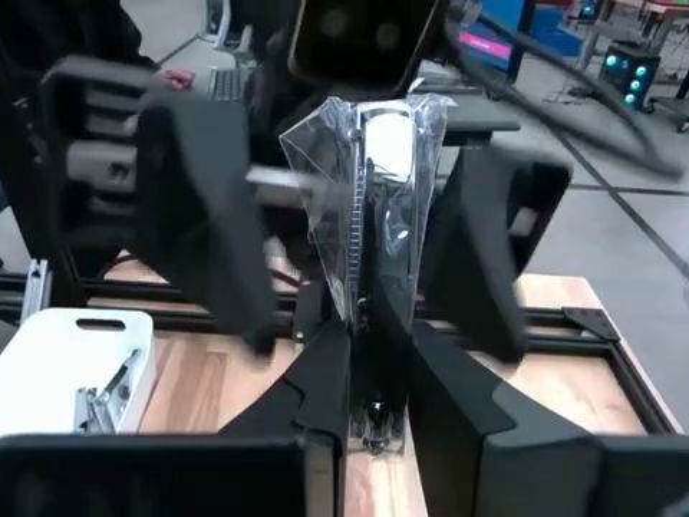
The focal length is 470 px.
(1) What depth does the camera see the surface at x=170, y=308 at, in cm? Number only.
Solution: 63.9
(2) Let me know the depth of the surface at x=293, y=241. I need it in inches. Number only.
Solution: 7.2
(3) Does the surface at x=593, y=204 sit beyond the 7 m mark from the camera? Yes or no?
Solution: No.
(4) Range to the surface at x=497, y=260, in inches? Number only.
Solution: 5.1
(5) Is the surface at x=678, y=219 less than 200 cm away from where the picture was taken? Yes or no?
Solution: No.
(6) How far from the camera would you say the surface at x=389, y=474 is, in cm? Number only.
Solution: 48.4
